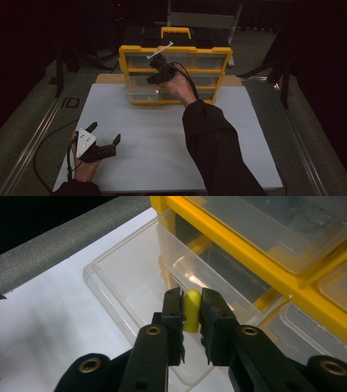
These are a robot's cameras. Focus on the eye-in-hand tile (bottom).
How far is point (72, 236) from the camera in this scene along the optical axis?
110.1 cm

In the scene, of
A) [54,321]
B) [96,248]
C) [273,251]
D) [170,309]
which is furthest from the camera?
[96,248]

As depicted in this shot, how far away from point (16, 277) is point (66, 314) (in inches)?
38.87

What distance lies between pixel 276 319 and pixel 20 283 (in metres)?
1.295

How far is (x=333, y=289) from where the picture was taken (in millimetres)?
94

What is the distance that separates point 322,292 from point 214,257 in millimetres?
165

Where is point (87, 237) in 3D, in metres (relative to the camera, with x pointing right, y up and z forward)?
(-0.531, 0.350, 1.093)

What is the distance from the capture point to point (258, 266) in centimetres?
11.6

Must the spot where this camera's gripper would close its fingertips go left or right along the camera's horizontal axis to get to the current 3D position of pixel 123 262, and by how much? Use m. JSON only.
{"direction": "left", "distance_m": 0.057}

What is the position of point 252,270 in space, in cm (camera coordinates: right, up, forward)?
(5.5, 1.6, 12.2)

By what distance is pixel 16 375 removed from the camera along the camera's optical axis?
0.293m

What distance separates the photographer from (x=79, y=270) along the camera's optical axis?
1.230 feet

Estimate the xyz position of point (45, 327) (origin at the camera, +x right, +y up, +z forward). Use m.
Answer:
(-0.236, -0.062, 0.326)

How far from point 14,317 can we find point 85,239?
87.3 centimetres

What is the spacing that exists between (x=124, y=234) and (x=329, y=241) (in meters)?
0.395

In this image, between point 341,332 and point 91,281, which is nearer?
point 341,332

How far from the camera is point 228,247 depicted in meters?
0.127

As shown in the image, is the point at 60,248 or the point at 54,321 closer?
the point at 54,321

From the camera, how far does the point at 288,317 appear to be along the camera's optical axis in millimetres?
123

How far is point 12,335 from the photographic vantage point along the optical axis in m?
0.322

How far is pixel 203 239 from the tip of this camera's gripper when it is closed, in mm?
152

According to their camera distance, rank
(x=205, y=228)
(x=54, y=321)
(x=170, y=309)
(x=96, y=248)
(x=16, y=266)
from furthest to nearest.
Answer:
(x=16, y=266) > (x=96, y=248) > (x=54, y=321) > (x=205, y=228) > (x=170, y=309)

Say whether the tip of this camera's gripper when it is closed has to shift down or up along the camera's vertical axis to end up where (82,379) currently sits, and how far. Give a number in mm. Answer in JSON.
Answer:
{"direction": "down", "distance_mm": 18}

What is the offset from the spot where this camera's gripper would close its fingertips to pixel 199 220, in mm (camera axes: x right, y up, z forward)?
(11, 61, 21)

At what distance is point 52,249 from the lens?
107.4 cm

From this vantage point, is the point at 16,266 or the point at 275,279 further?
the point at 16,266

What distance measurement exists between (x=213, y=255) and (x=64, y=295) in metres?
0.297
